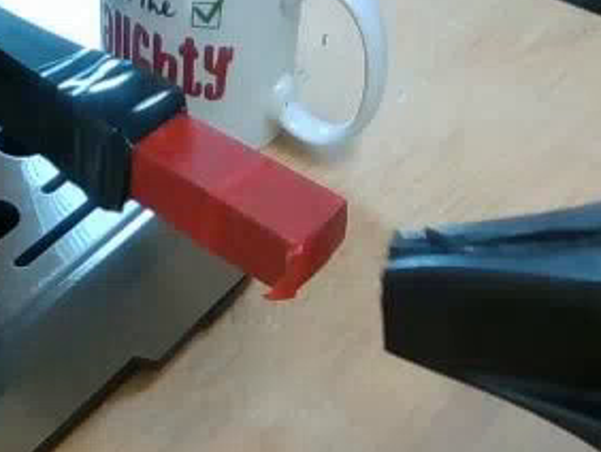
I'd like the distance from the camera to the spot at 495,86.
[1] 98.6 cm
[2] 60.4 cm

2

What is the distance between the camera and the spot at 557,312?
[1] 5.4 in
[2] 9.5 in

2

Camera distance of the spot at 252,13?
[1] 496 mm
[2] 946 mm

1

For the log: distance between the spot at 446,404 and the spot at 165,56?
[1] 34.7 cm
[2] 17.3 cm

2

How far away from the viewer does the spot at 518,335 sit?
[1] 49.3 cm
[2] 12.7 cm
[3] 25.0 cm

3

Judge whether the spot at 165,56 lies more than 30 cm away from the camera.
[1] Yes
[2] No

1

